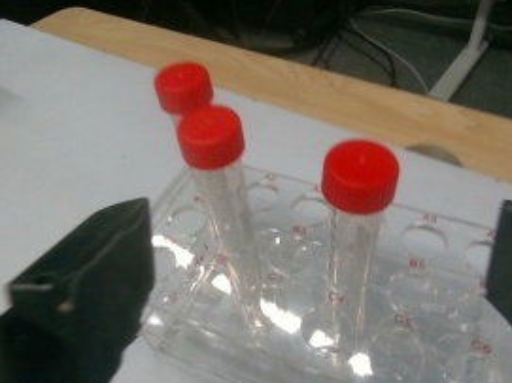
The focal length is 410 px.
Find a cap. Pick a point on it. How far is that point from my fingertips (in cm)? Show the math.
Where the fingertips would meet: at (311, 221), depth ≈ 11.2 cm
Cap: at (361, 165), depth ≈ 11.1 cm
Ahead = object depth - fingertip depth = 11.1 - 11.2 = -0.1 cm
Right of the fingertips ≈ 1.3 cm
Down from the fingertips ≈ -1.5 cm
Distance = √(ahead² + right² + down²) = √((-0.1)² + 1.3² + (-1.5)²) = 2.0 cm
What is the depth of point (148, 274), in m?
0.086
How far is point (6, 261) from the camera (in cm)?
26.0
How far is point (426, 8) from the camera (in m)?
1.762
